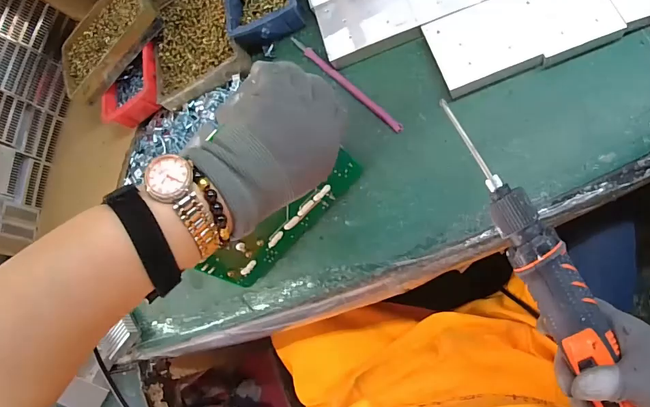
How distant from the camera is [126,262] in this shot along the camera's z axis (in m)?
0.22

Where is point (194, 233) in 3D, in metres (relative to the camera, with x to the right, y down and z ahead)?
(-0.081, 0.019, 0.250)

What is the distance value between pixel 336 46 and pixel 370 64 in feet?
0.14

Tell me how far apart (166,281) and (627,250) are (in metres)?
0.54

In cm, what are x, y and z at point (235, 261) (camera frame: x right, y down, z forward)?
(-9.4, 6.0, 43.1)

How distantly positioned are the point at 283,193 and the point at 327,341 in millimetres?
349

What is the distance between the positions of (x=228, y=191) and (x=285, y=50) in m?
0.30

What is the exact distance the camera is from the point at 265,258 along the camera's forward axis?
449 millimetres

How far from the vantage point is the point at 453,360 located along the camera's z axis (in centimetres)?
46.1

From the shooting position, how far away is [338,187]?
1.432 ft

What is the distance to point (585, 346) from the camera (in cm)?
23.7

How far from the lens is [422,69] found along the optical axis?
1.414 ft

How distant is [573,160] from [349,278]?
0.26 metres

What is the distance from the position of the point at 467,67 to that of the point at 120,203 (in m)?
0.34

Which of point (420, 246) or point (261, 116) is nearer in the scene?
point (261, 116)

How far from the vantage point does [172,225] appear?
238mm

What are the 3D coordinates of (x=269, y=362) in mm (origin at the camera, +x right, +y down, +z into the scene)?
(-132, 348, 875)

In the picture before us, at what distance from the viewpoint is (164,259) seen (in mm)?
240

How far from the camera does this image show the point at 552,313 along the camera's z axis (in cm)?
25.5

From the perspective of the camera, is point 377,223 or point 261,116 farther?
point 377,223
